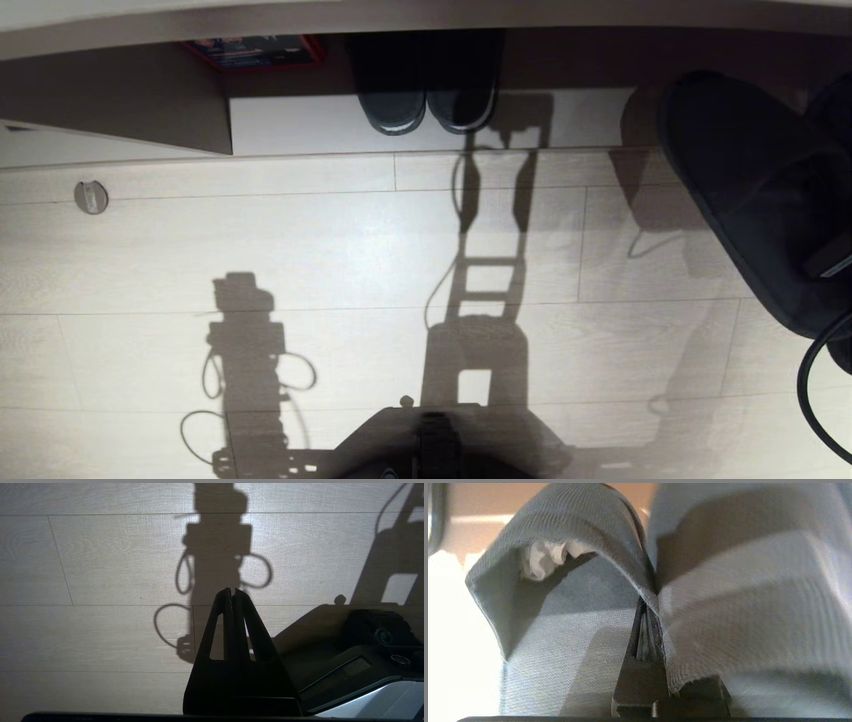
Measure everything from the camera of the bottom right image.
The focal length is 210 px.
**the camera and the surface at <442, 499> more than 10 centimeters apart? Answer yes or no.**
yes

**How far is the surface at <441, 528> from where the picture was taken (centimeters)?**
26.9

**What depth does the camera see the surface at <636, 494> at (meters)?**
0.268

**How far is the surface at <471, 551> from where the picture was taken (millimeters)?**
277

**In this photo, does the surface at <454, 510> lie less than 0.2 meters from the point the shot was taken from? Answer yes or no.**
no

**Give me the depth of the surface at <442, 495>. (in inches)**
10.5

